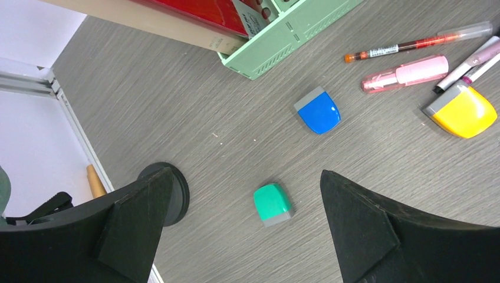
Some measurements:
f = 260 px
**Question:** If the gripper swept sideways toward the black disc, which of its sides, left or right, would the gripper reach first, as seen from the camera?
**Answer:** right

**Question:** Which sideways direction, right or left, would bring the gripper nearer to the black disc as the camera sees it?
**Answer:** left

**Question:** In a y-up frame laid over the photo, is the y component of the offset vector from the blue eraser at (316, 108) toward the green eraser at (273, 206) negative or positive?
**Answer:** negative

